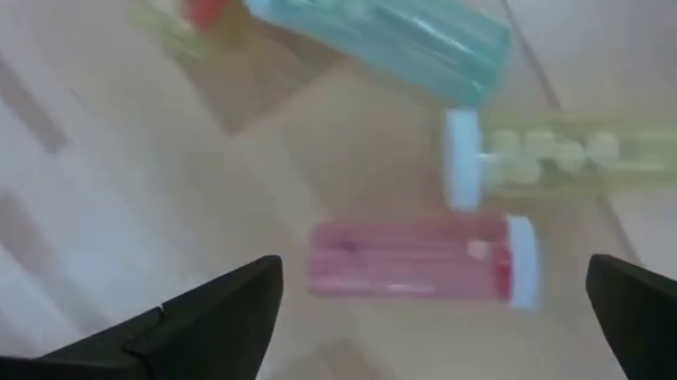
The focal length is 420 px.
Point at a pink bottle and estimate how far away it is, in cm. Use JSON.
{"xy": [460, 256], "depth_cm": 13.4}
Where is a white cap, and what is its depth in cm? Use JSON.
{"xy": [462, 129], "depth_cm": 10.3}
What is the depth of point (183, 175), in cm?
13.2
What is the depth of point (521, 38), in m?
0.119
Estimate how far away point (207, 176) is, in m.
0.132
